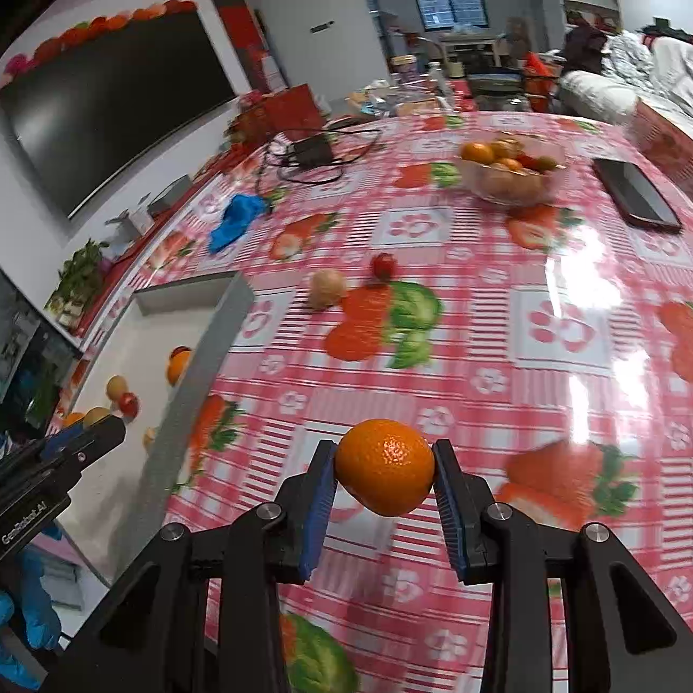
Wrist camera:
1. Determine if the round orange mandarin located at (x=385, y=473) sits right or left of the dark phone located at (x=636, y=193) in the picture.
left
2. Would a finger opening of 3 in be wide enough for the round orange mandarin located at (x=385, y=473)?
yep
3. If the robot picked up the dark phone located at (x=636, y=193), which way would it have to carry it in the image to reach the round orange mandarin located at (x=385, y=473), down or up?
down
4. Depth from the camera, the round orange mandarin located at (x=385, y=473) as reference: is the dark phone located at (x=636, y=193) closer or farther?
farther
